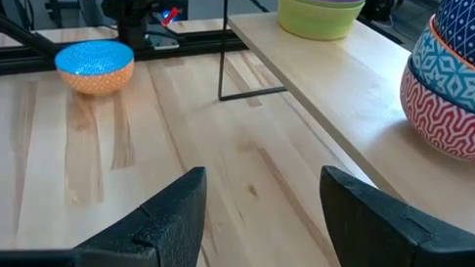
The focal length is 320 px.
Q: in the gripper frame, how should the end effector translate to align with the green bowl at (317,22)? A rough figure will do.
8 centimeters right, then 4 centimeters up
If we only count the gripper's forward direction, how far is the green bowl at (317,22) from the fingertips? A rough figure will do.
32 centimeters
